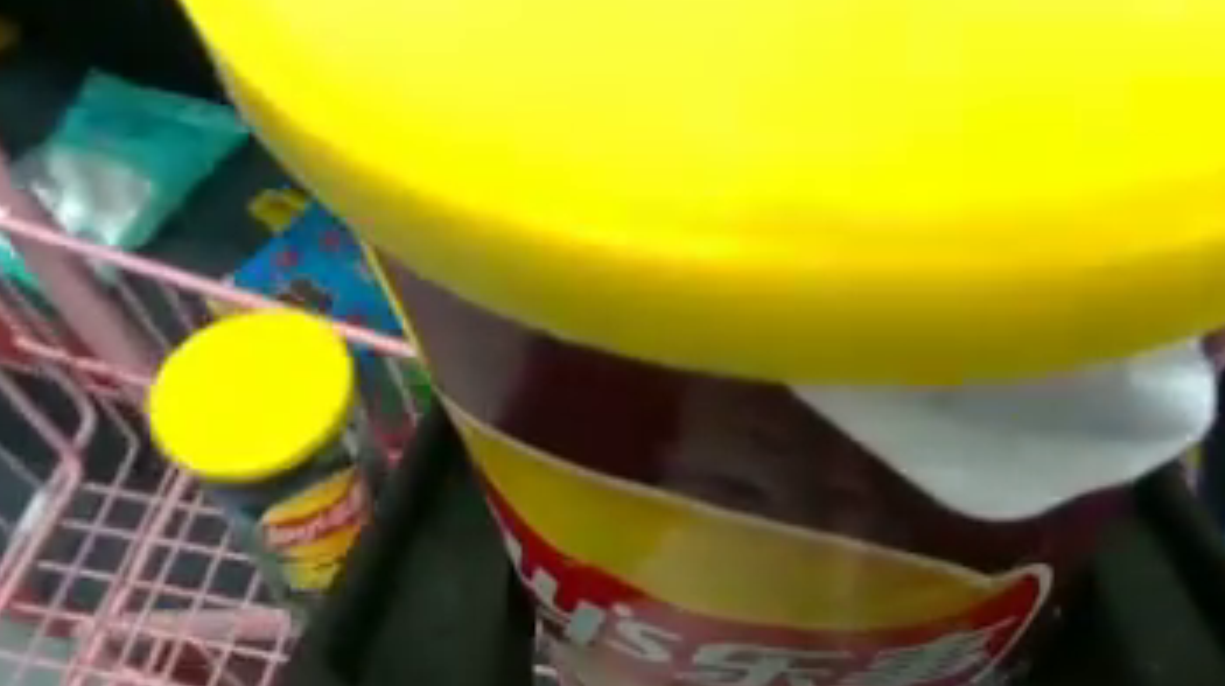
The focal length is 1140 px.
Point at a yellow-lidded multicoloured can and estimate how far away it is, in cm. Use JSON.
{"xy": [250, 400], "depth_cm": 40.0}
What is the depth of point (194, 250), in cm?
80.6
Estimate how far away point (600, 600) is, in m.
0.076
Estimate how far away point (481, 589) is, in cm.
8.5
